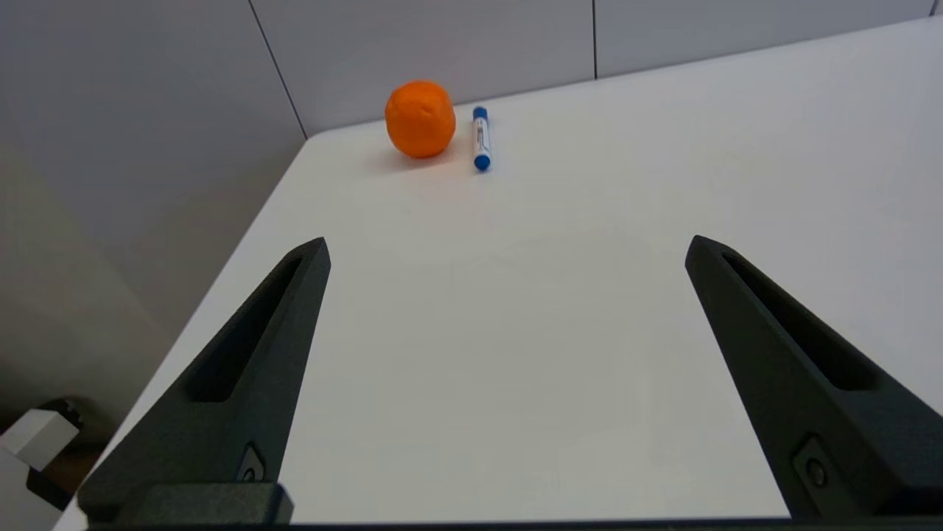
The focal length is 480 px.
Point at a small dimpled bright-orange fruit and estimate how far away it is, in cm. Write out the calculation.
Pixel: (421, 113)
Edges: (414, 81), (426, 156)
Size in the image = √((426 - 414)² + (156 - 81)²) = 76 px
Real size ≈ 7.6 cm
Distance = focal length · real size / size in the image = 480 · 7.6 / 76 = 48.0 cm
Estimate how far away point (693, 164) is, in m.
0.41
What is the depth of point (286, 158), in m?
0.68
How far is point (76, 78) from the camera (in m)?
0.60
